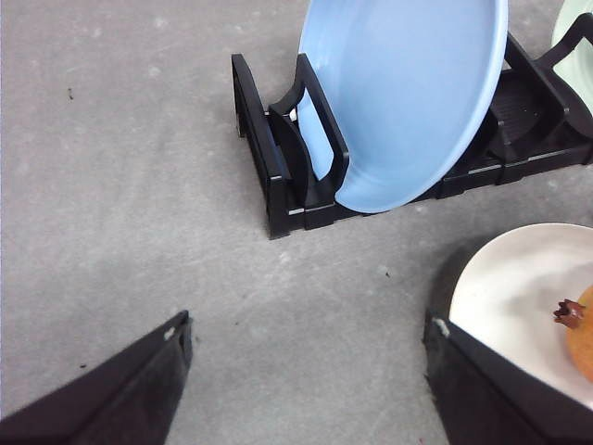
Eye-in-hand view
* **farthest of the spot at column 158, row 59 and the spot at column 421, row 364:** the spot at column 158, row 59
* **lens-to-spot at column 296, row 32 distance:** 46.8cm
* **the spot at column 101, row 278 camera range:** 30.9cm
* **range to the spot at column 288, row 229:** 33.4cm
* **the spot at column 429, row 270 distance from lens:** 33.4cm
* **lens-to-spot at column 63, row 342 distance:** 28.4cm
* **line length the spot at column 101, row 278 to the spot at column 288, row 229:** 14.2cm
